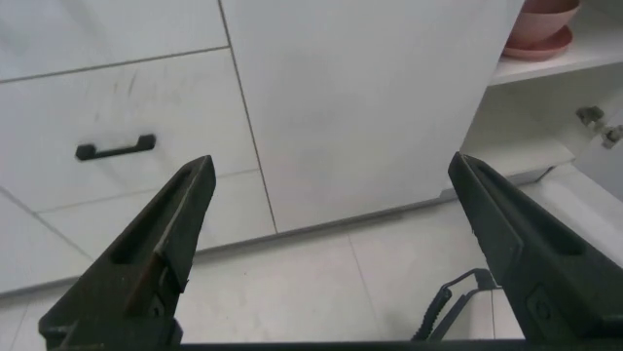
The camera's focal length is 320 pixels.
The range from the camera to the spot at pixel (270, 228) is 69.1 cm.
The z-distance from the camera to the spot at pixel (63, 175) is 47.1 cm.
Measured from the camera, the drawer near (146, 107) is 41.5 cm away.
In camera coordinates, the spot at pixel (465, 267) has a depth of 75.6 cm.
